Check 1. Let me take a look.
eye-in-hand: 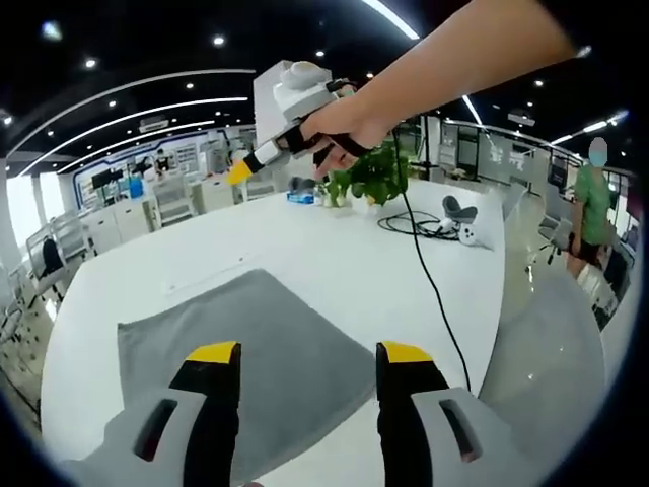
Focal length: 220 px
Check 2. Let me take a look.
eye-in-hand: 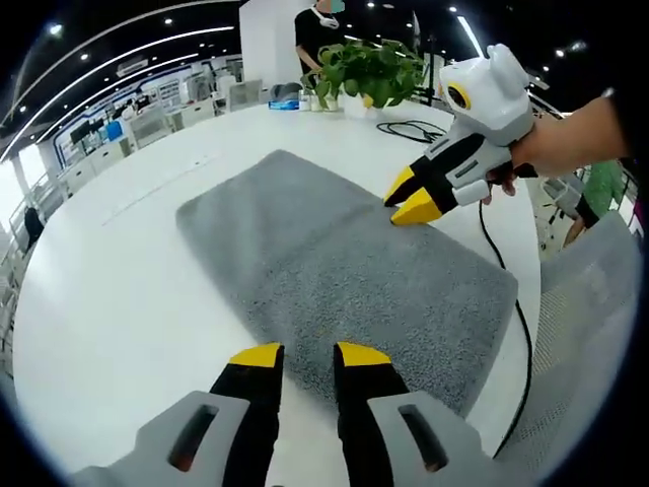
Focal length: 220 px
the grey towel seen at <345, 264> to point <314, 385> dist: 9.5 centimetres
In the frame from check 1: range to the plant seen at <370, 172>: 72.7 centimetres
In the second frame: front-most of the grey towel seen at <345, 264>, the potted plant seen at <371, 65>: the grey towel
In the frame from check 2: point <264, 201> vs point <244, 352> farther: point <264, 201>
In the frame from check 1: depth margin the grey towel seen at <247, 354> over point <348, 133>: 6.0 centimetres
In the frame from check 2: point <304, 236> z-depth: 19.3 centimetres
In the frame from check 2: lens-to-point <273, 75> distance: 228.1 centimetres
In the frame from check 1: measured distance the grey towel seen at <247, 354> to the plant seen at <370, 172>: 68.3 centimetres
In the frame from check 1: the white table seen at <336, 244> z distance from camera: 61.9 centimetres
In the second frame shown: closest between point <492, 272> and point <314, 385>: point <314, 385>
